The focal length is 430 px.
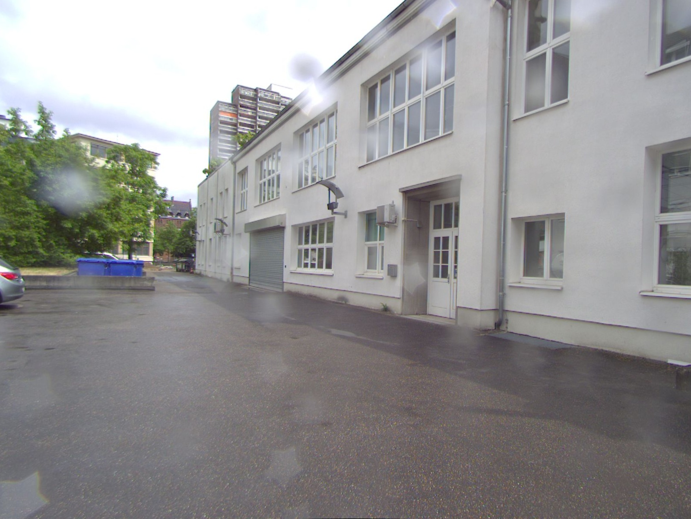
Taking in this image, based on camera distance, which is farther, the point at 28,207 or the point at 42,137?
the point at 42,137

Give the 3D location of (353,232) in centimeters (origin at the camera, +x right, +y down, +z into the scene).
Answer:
(27, -92, 1479)

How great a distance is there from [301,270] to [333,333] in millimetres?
3936

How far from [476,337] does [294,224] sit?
1275 cm

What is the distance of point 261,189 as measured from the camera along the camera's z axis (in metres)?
25.8

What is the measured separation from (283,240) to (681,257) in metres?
16.2

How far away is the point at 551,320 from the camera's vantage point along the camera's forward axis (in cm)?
854

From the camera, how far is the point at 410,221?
12.4 meters

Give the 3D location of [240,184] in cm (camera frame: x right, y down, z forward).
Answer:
(-727, -503, 2995)

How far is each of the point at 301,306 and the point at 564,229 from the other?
25.1 ft

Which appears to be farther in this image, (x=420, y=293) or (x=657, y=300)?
(x=420, y=293)

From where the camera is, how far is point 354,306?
13.4m

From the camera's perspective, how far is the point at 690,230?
22.0ft

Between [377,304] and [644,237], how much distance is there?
24.8 feet

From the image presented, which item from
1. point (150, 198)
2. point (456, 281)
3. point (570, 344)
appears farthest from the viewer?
point (150, 198)

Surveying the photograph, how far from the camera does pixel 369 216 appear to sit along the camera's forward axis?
15.0 meters

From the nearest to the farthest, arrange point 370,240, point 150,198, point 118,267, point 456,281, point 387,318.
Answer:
point 456,281
point 387,318
point 370,240
point 118,267
point 150,198

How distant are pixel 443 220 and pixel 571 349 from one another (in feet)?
20.5

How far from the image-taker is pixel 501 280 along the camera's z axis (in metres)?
9.61

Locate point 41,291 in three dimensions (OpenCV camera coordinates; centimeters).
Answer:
(-1087, 111, 1557)

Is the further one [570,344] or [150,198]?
[150,198]

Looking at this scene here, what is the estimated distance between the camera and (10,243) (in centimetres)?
2264

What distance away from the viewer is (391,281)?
1256 centimetres
